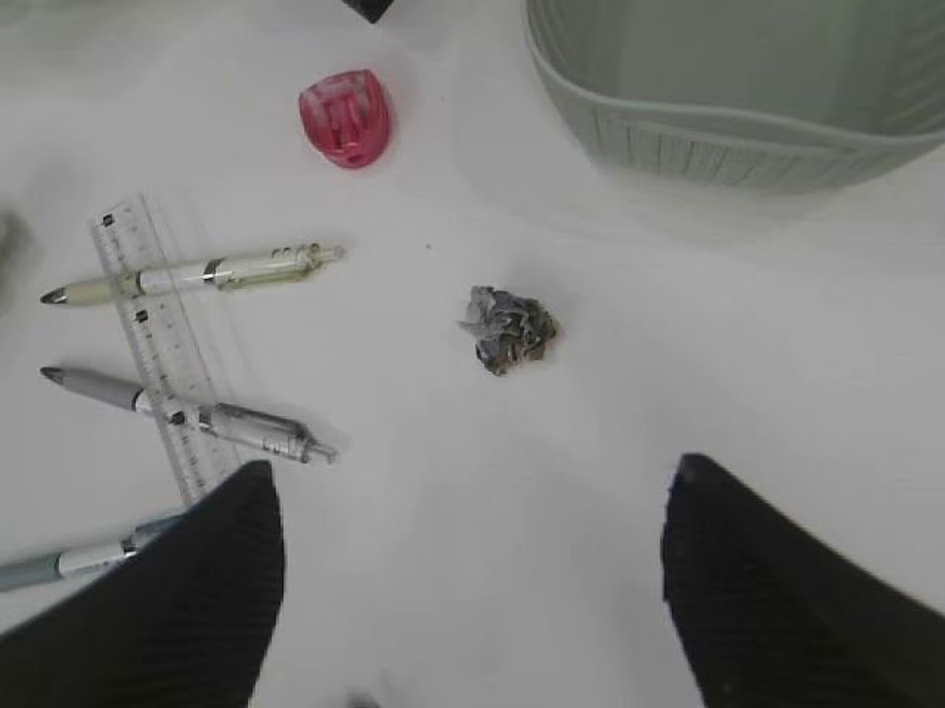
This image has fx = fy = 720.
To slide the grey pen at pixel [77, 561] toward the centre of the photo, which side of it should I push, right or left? left
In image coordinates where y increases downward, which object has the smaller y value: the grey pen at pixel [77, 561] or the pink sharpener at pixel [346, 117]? the pink sharpener
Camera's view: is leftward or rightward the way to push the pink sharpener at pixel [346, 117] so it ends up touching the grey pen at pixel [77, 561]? leftward
